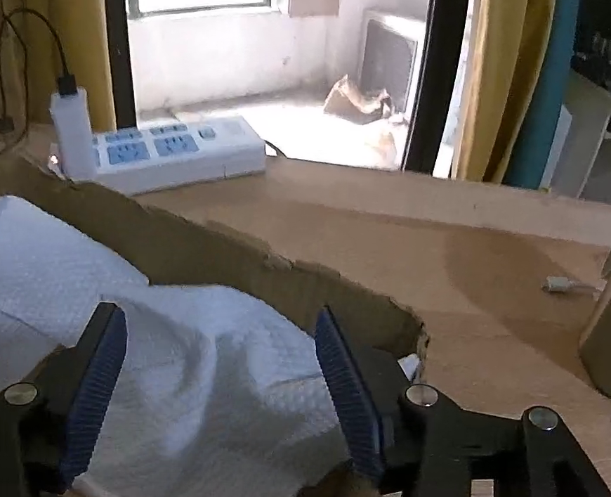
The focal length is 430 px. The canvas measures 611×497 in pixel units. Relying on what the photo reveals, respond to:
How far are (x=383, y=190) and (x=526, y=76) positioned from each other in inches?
25.29

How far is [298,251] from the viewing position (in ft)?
0.99

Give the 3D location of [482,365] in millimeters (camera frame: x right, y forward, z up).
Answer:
(108, 239, -71)

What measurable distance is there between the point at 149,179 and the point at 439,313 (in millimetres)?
241

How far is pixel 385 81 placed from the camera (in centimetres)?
225.1

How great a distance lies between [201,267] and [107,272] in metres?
0.06

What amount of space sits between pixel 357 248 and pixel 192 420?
18.2 cm

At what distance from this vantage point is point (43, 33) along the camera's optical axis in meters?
0.39

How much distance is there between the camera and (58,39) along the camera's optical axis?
39.5cm

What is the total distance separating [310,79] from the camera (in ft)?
7.94

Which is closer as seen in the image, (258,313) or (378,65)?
(258,313)

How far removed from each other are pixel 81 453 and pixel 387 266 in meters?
0.25

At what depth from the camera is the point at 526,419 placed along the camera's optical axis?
7.8 centimetres

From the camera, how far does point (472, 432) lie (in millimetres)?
77

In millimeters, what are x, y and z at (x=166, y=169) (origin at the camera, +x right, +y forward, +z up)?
(-112, 332, 63)

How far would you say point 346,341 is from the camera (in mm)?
104

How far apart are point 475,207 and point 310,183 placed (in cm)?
15.0

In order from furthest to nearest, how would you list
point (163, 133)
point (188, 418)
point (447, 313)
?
1. point (163, 133)
2. point (447, 313)
3. point (188, 418)

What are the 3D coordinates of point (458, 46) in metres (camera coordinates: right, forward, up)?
(0.435, 1.024, 0.518)

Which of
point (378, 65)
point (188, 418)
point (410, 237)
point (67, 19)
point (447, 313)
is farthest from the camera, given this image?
point (378, 65)

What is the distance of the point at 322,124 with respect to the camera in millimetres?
2154

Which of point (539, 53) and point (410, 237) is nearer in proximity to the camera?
point (410, 237)

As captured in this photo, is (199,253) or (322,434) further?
(199,253)
